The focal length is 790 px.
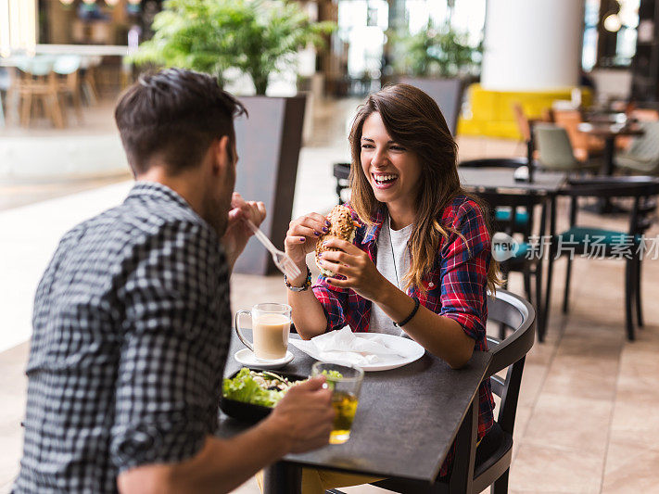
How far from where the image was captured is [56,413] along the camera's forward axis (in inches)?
41.6

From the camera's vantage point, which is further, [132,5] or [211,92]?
[132,5]

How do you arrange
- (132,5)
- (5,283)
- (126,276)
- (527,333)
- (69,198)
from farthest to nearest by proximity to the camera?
(132,5), (69,198), (5,283), (527,333), (126,276)

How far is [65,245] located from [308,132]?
12996 millimetres

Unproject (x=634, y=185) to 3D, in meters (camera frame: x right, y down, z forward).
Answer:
(1.67, -0.33, 4.35)

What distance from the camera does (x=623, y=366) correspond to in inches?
161

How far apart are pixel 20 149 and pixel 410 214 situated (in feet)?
29.3

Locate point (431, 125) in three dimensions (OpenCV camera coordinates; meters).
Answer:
(0.25, -0.29, 1.93)

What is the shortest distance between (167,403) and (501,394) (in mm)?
1281

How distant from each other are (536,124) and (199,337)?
28.1 feet

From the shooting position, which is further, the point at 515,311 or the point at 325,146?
the point at 325,146

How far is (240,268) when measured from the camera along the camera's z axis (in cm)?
568

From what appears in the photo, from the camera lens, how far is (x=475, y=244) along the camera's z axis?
1839 mm

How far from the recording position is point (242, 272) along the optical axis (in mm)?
5677

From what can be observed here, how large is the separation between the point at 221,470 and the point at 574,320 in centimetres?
412

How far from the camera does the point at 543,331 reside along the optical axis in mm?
4399

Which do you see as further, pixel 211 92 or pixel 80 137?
pixel 80 137

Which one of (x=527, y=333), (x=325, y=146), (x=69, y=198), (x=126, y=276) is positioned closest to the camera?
(x=126, y=276)

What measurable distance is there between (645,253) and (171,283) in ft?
14.4

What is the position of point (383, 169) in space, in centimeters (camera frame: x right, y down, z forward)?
(13, -19, 195)

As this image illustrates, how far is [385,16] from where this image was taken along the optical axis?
2680 cm

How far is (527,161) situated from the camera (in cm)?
506

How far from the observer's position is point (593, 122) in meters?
8.61
